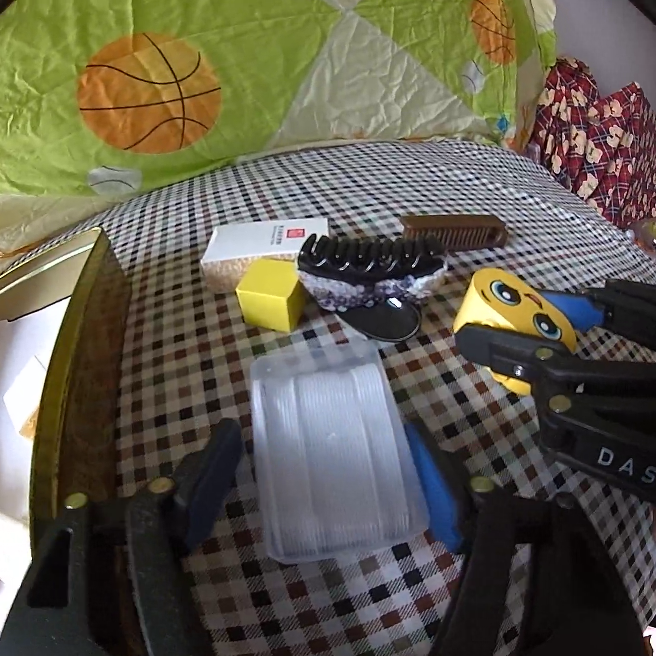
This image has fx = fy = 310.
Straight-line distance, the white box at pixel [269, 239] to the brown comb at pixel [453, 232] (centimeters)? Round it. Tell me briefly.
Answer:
13 cm or so.
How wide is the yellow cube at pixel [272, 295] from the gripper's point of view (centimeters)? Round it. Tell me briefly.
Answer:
Something like 4 cm.
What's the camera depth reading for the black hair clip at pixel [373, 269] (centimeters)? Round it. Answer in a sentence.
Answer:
I'd estimate 13 cm.
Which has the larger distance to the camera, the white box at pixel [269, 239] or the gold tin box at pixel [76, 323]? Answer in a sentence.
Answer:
The white box is deeper.
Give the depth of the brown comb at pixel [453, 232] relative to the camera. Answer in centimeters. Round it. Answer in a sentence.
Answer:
I'd estimate 19 cm.
